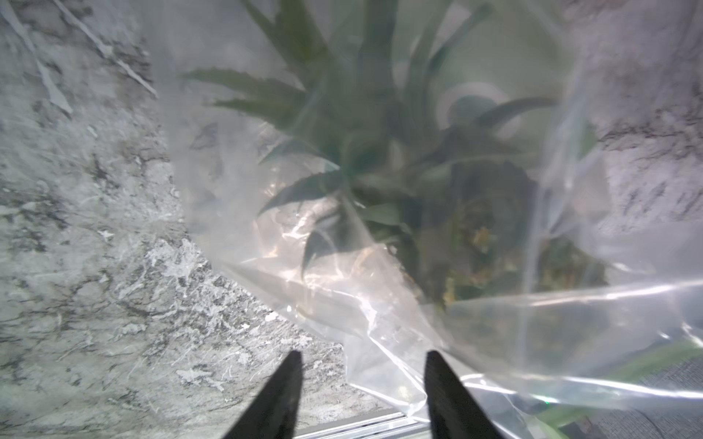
Quick sanity check: the spot at (x=66, y=171) more than 200 mm out from the camera? Answer: No.
Which is farther out, the spot at (x=595, y=159) or the spot at (x=257, y=16)? Answer: The spot at (x=595, y=159).
Compare the depth of the spot at (x=89, y=45) and the spot at (x=102, y=326). Which is farther? Answer: The spot at (x=102, y=326).
which is nearer, the spot at (x=171, y=361) or the spot at (x=205, y=216) Answer: The spot at (x=205, y=216).
Determine the distance from the spot at (x=66, y=171) to the spot at (x=595, y=159). Answer: About 342 mm.
